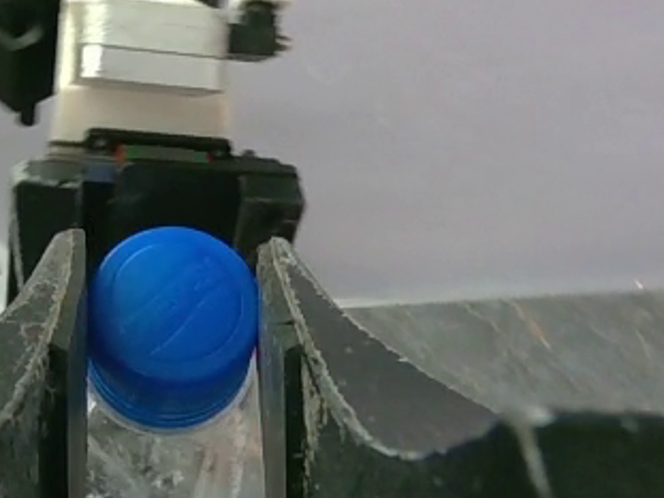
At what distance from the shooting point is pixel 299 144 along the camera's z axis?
802 mm

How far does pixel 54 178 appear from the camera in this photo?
0.804ft

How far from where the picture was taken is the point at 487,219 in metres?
0.864

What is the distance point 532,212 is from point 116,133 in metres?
0.654

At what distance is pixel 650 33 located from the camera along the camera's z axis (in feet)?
2.530

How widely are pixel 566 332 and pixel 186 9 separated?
61.9 cm

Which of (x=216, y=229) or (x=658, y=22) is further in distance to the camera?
(x=658, y=22)

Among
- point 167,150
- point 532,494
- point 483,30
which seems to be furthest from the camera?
point 483,30

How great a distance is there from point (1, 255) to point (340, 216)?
0.391m

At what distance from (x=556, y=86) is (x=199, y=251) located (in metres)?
0.713

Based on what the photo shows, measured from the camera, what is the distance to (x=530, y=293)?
2.740ft

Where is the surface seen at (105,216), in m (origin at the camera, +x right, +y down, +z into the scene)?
(-0.075, -0.010, 0.270)

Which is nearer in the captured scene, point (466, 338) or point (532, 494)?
point (532, 494)

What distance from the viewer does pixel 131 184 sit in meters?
0.263

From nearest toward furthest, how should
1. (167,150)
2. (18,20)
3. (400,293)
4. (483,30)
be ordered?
(167,150) < (18,20) < (483,30) < (400,293)

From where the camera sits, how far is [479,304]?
2.676 ft

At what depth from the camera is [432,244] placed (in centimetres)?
87.5

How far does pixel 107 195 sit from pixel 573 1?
59.4 centimetres

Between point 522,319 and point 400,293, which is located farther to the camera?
point 400,293

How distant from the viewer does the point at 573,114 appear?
2.651 ft

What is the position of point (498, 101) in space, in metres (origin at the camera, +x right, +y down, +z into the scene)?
(0.151, -0.137, 0.795)

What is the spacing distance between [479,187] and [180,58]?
0.644 m

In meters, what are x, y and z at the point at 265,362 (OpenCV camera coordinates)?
(-0.007, 0.012, 0.093)
